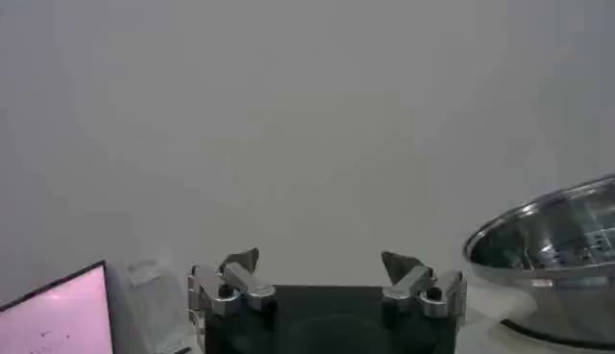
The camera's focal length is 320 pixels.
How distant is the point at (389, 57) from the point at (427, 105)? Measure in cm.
12.7 centimeters
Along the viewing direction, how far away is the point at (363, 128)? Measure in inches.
26.1 inches
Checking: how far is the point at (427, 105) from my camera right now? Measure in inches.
26.2 inches
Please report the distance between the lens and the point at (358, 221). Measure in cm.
67.5 centimeters
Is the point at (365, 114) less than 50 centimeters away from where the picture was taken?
no
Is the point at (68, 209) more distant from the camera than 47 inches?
no
